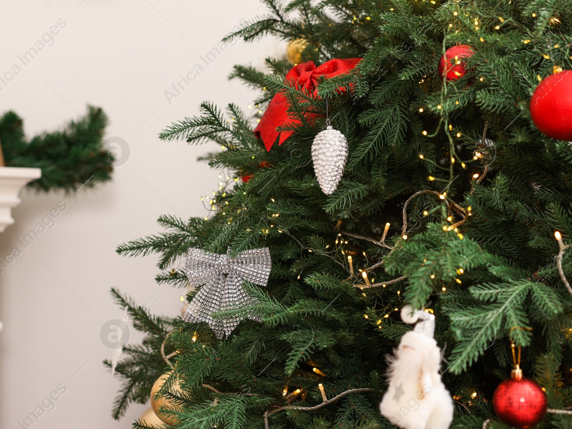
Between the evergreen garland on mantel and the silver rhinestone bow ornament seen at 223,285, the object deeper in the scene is the evergreen garland on mantel.
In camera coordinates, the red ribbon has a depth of 1.2 m.
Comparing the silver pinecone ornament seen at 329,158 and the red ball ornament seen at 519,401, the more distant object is the silver pinecone ornament.
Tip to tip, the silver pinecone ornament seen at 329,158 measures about 0.1 m.
